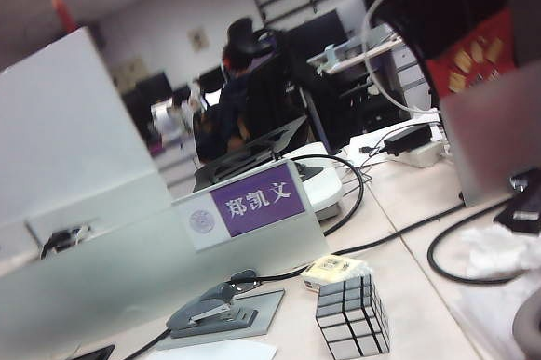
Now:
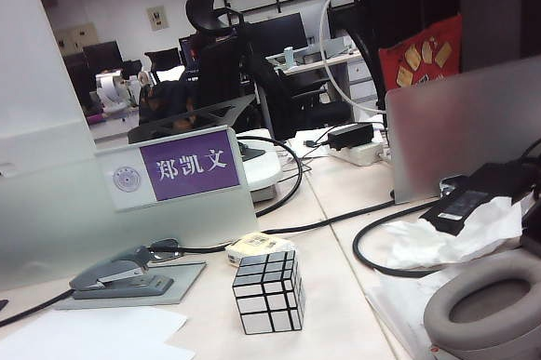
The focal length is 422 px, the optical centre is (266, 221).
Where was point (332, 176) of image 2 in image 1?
[395, 182]
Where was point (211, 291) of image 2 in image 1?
[295, 319]
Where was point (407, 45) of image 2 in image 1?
[455, 50]
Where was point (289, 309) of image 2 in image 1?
[374, 333]
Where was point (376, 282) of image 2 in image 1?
[458, 295]
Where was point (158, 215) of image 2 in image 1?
[234, 249]
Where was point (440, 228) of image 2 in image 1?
[518, 229]
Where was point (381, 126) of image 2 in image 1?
[438, 124]
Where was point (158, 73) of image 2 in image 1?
[207, 96]
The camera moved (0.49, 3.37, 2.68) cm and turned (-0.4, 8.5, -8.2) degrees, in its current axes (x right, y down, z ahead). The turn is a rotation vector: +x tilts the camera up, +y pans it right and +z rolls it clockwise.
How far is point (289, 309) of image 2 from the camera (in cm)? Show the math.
Match in image 1: (374, 333)
Lens distortion: small
With the camera's turn undone = (374, 333) rotated by (0.4, -8.5, 8.2) degrees = (293, 337)
Disparity in y = 337 - 309 = 28 px
Pixels from centre = 337 - 221 = 116 px
Depth = (focal length * move down - pixels from centre * move ahead) / disparity = (422 * 3.37 - 116 * 2.68) / 28 = (1422.14 - 310.88) / 28 = 1111.26 / 28 = 39.7 cm
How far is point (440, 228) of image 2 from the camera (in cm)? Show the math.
Match in image 1: (518, 229)
Lens distortion: small
With the camera's turn undone = (518, 229) rotated by (0.4, -8.5, 8.2) degrees = (436, 255)
Disparity in y = 255 - 228 = 27 px
Pixels from centre = 255 - 221 = 34 px
Depth = (focal length * move down - pixels from centre * move ahead) / disparity = (422 * 3.37 - 34 * 2.68) / 27 = (1422.14 - 91.12) / 27 = 1331.02 / 27 = 49.3 cm
